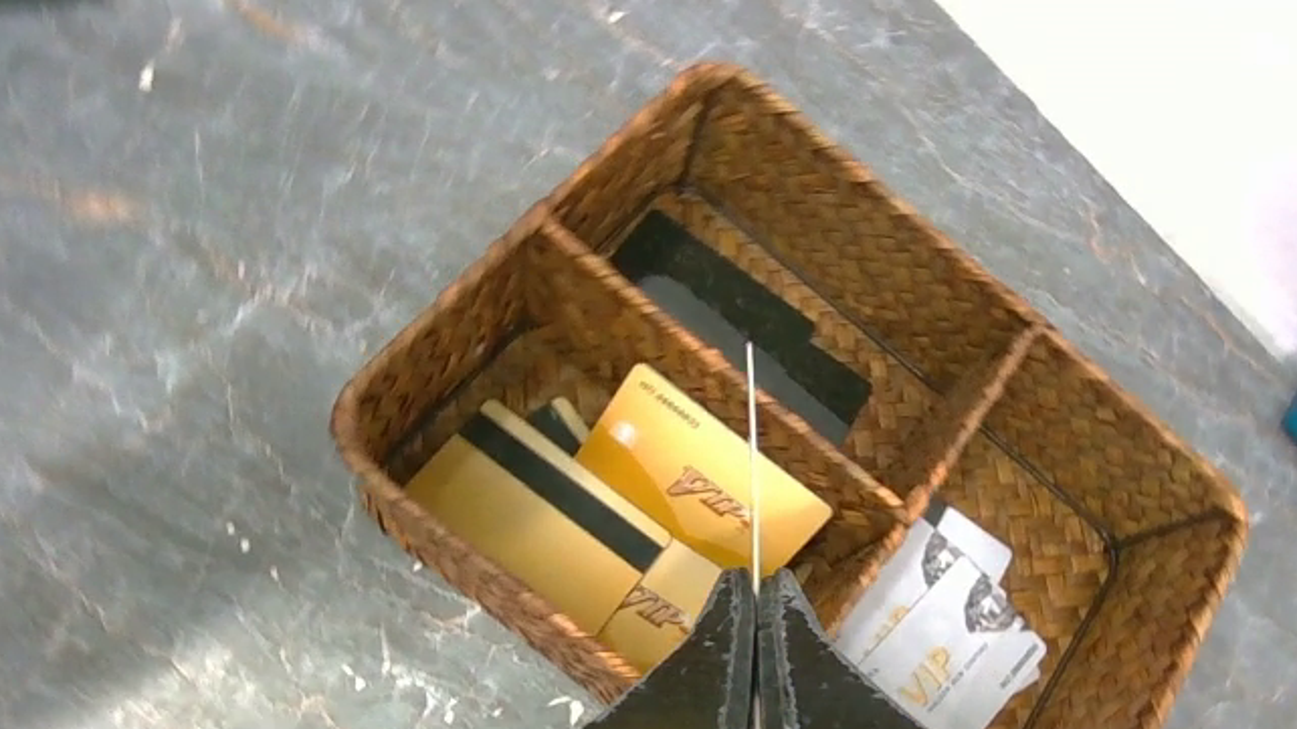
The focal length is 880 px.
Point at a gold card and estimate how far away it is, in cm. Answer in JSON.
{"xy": [502, 485], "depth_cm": 31.5}
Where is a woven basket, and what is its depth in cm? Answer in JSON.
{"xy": [750, 170], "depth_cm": 34.2}
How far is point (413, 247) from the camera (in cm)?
33.6
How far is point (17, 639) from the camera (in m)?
0.268
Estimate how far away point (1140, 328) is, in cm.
42.9
